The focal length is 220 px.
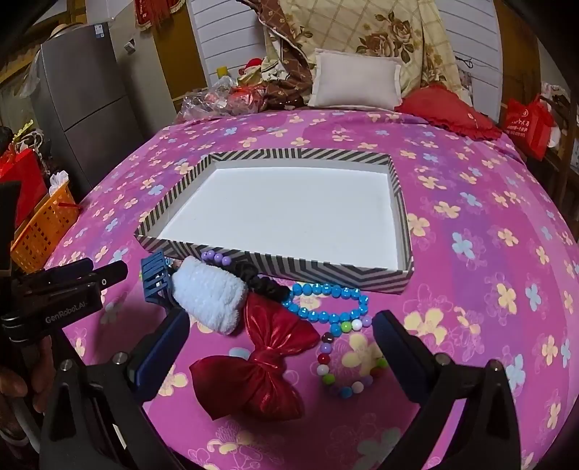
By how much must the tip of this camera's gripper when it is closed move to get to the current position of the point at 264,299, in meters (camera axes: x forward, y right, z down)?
(0.048, -0.013, 0.006)

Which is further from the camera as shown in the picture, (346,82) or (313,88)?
(313,88)

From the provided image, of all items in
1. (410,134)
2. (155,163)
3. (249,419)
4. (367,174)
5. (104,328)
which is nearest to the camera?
(249,419)

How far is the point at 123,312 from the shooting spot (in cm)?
21.6

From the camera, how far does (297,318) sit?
0.173 metres

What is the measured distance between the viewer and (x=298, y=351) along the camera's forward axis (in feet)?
0.528

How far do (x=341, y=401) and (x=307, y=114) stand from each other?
0.699m

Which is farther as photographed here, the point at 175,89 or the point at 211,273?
the point at 175,89

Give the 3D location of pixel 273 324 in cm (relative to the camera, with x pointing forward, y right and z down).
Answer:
(16.5, -0.5, 6.0)

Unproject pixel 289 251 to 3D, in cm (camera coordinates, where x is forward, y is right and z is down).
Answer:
(23.9, 1.1, 0.4)

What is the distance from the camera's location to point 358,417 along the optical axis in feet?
0.392

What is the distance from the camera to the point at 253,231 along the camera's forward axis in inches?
10.59

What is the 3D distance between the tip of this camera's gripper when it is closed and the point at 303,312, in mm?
60

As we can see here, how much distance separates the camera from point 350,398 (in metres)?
0.132

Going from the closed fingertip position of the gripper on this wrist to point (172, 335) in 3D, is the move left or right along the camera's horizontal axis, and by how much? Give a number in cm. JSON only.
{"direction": "left", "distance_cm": 4.8}

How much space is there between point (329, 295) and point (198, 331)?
12.9cm

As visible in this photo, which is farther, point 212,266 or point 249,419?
point 212,266

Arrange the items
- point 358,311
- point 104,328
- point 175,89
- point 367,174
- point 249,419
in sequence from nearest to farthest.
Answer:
point 249,419 → point 358,311 → point 104,328 → point 367,174 → point 175,89

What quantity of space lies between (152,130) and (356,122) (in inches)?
68.04

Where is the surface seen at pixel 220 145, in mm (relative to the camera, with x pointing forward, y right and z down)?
(529, -157, -272)

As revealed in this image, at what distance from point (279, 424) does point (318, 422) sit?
2.9 cm

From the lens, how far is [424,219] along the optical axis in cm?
23.9

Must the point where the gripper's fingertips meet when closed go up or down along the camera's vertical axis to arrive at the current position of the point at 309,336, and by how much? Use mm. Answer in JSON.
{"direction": "down", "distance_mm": 33}

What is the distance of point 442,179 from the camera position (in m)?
0.294

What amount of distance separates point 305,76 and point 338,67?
15.8 cm

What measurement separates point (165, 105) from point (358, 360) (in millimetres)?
1849

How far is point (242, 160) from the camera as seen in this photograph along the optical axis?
0.379 meters
